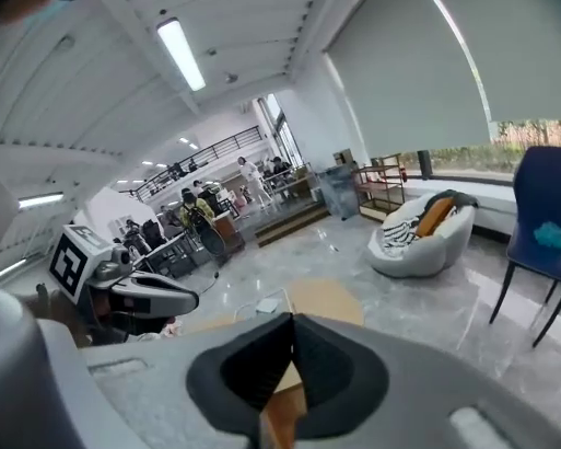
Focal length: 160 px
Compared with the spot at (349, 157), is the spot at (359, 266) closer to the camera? Yes.
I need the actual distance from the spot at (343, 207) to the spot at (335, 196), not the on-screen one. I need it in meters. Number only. 0.23
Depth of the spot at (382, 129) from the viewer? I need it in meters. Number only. 1.84
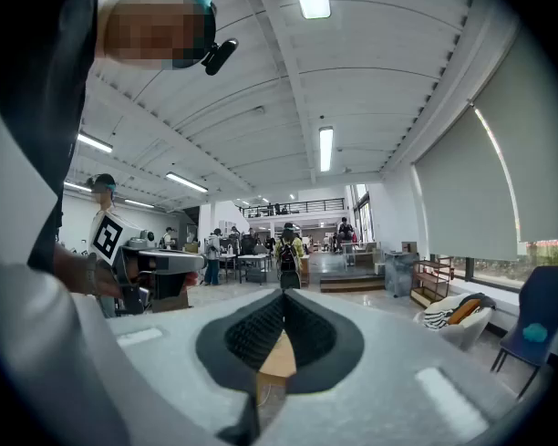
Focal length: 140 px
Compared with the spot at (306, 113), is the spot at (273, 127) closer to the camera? No.
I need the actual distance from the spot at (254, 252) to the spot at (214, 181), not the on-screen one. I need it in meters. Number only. 2.41
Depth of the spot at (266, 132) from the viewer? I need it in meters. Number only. 2.00
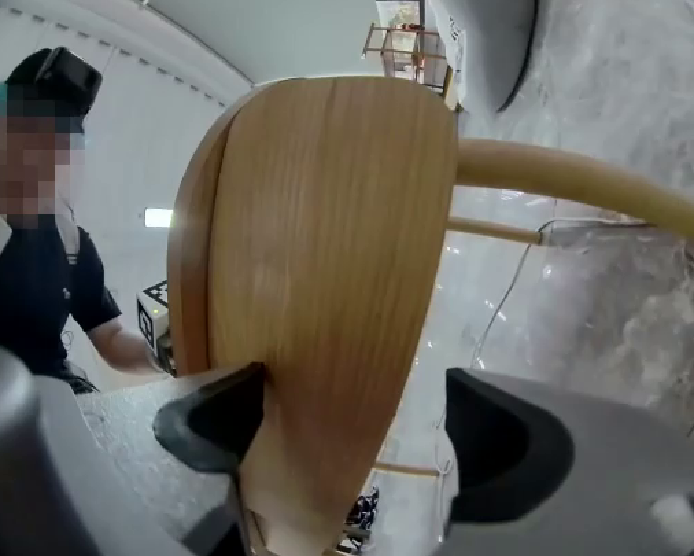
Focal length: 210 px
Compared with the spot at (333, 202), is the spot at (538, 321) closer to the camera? No.
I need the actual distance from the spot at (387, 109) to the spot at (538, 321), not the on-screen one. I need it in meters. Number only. 0.53
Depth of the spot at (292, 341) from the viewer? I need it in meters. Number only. 0.09
